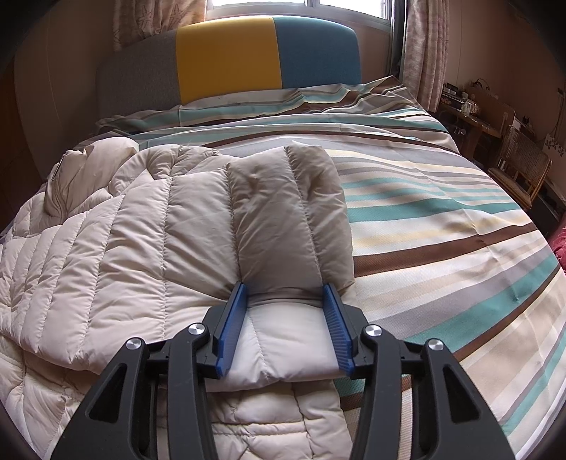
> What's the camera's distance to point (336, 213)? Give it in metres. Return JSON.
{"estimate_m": 0.117}
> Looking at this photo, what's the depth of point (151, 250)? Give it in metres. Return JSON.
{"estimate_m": 0.107}
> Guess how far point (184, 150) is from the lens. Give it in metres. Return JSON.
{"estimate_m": 0.192}
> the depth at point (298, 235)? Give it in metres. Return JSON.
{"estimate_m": 0.112}
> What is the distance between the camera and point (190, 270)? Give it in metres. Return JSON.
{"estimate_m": 0.107}
